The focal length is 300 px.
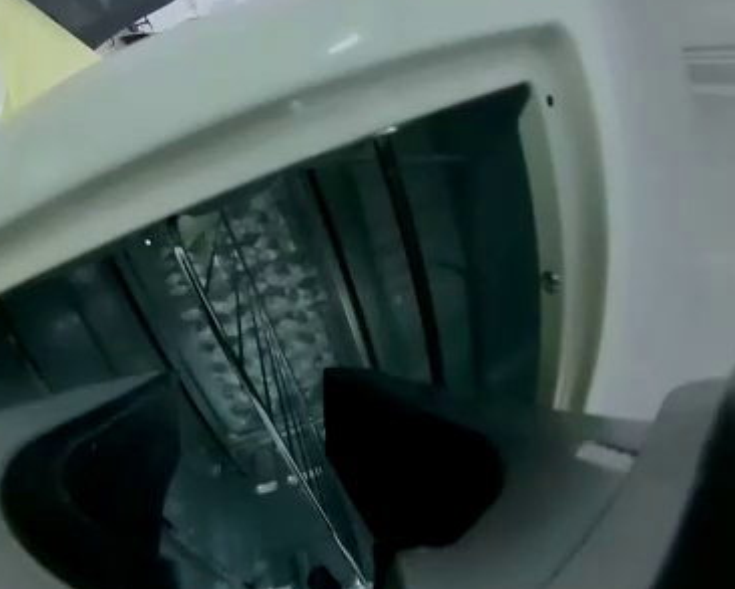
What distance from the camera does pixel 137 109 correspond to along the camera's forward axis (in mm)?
29

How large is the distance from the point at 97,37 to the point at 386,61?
67.9cm

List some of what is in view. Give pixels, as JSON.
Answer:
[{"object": "thin wire rack", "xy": [243, 302]}]

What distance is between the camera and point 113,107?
27 millimetres

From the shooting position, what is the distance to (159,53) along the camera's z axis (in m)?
0.03

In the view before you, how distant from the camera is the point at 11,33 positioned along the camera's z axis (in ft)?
0.29

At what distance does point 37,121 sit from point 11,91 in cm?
30.3

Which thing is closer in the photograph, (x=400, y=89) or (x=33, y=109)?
(x=33, y=109)

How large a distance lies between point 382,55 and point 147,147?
0.135 feet

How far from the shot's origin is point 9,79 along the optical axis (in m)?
0.10

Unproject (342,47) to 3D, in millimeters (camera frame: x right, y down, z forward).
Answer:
(-1, -38, 38)

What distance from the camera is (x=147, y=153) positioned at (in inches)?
1.29

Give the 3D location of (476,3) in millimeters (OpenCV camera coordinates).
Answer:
(26, -53, 44)

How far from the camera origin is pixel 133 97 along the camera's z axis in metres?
0.03

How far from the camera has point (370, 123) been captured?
2.04 inches

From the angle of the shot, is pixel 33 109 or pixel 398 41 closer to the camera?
pixel 33 109

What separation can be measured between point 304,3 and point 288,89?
0.01 meters
